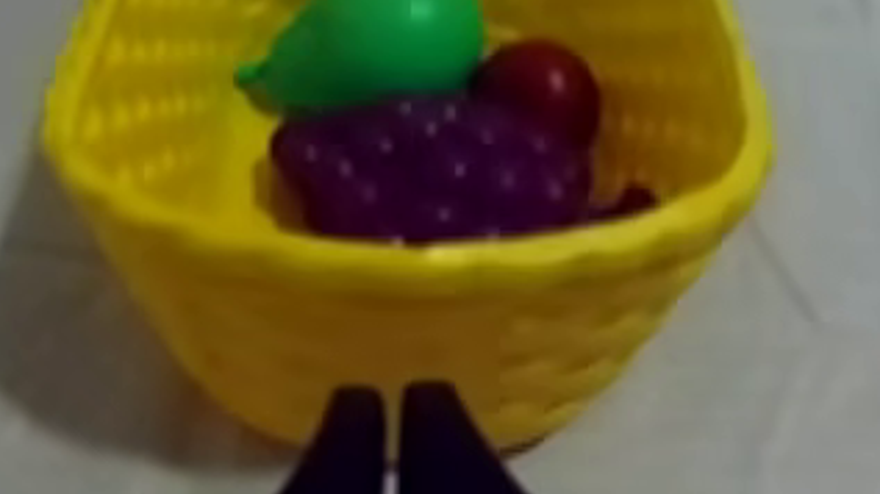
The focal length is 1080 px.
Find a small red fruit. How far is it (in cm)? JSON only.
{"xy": [531, 76], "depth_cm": 37.9}
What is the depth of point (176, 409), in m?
0.327
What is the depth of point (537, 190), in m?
0.334
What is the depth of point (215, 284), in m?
0.242
